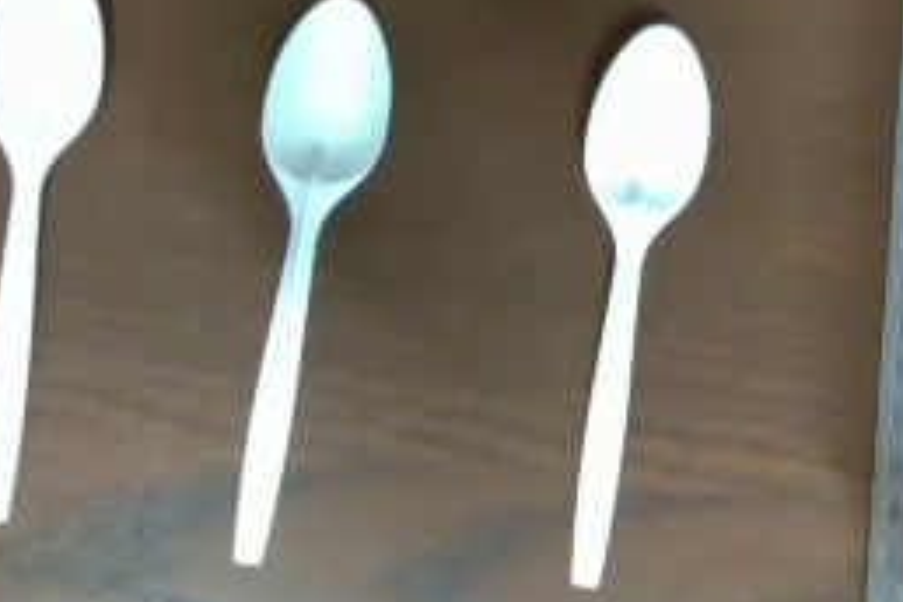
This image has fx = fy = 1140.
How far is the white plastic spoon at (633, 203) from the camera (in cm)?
34.3
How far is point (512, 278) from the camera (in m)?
0.346
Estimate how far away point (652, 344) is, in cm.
34.5
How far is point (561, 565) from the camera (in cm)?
33.3
